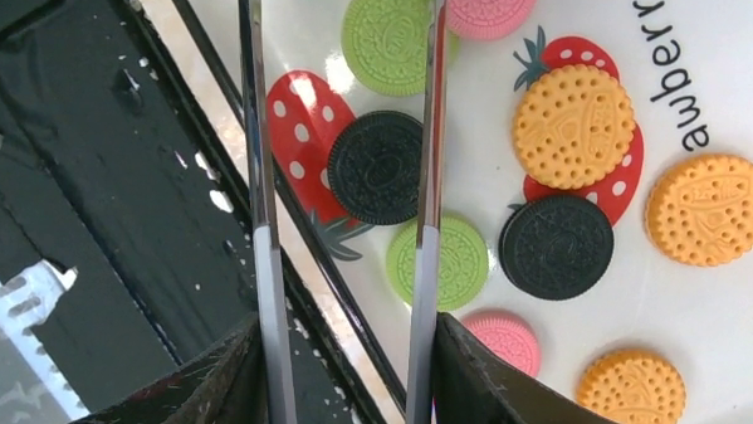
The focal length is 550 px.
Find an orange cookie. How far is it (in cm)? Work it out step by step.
Location: (708, 219)
Edges: (709, 155), (709, 266)
Span in pixels = 266 - 155 = 111 px
True span ≈ 4.7 cm
Depth = focal length × true span / span in pixels = 550 × 4.7 / 111 = 23.3 cm
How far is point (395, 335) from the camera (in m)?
0.25
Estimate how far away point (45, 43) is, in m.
0.22
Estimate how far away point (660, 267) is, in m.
0.24
